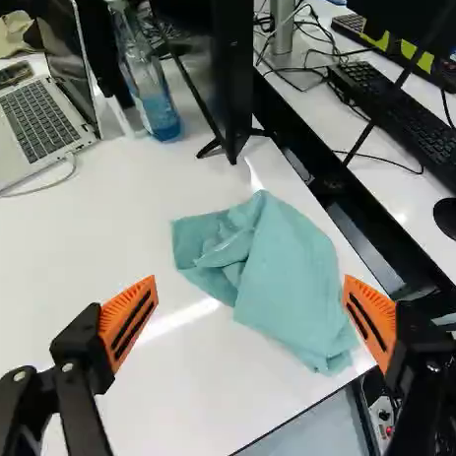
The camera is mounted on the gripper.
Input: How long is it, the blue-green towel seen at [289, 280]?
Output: roughly 29.0 cm
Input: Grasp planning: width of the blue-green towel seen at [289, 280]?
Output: roughly 18.1 cm
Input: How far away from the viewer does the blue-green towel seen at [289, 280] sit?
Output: roughly 32.5 cm
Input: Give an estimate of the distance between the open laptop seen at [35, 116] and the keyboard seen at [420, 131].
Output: roughly 79.3 cm
